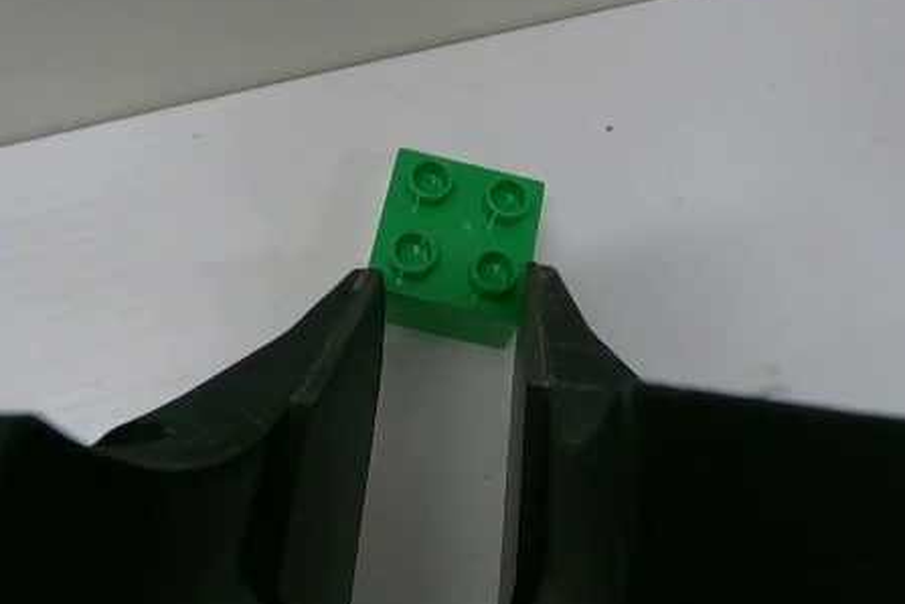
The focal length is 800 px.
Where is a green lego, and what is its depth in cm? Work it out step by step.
Position in the image: (458, 221)
Opposite edges: (434, 333), (473, 166)
Size in pixels = √((473 − 434)² + (333 − 166)²) = 171 px
Actual size ≈ 3.4 cm
Distance from the camera = focal length × actual size / size in pixels = 800 × 3.4 / 171 = 15.9 cm
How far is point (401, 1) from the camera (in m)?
0.181
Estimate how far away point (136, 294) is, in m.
0.160
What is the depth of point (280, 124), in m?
0.181
